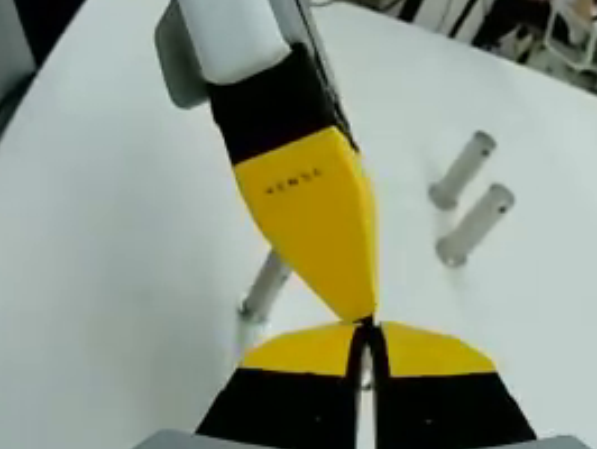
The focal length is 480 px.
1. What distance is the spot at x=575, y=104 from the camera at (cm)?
63.1
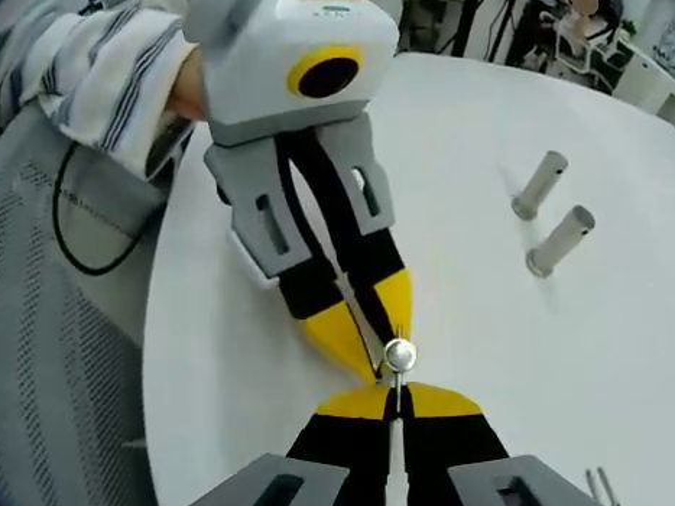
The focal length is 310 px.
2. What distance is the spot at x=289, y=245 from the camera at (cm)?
12.8
